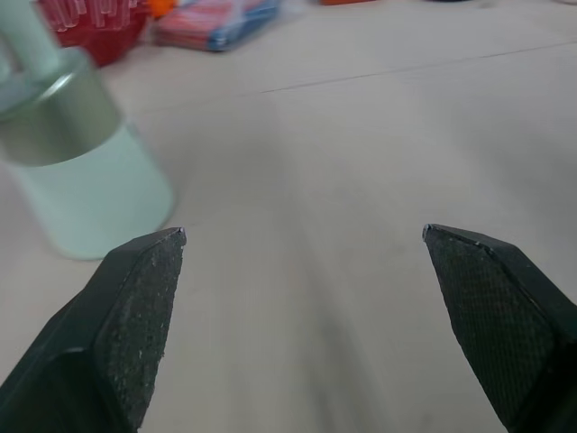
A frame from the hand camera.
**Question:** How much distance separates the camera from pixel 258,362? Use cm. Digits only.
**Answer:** 15.4

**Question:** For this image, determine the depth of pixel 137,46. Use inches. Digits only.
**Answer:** 17.7

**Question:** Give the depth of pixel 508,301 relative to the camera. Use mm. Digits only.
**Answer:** 67

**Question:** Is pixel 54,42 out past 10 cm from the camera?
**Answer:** yep

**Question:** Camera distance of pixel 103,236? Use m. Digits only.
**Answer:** 0.202

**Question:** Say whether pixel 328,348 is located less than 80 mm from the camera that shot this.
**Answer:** nope

